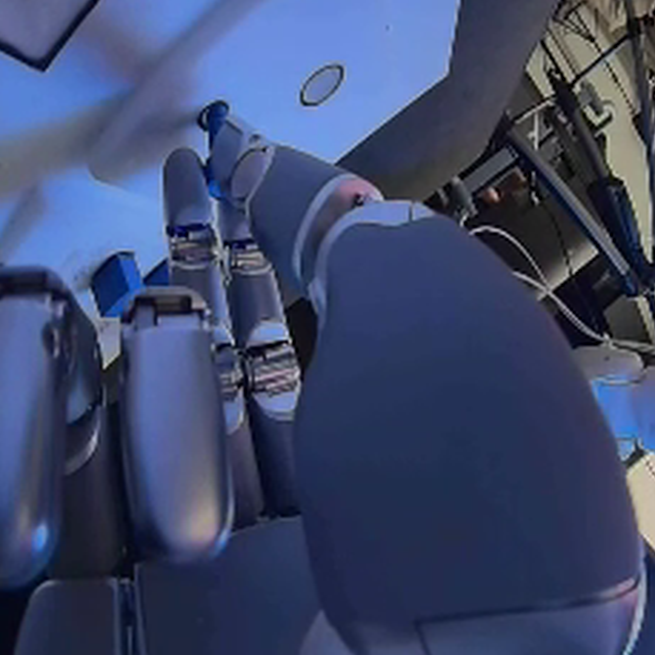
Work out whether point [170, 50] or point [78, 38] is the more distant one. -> point [170, 50]
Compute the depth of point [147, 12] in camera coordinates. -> 81 mm
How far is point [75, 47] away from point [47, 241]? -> 73 mm
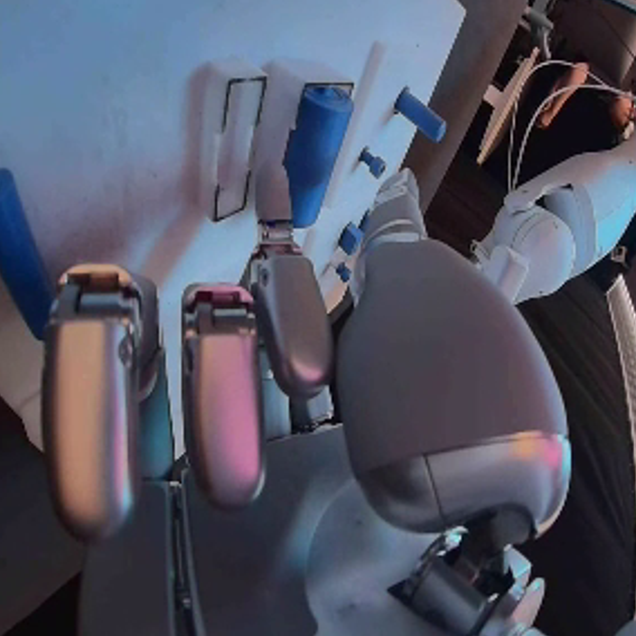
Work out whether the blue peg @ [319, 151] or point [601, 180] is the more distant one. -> point [601, 180]
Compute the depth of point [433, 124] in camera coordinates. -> 196 mm
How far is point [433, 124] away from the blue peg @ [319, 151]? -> 122 mm
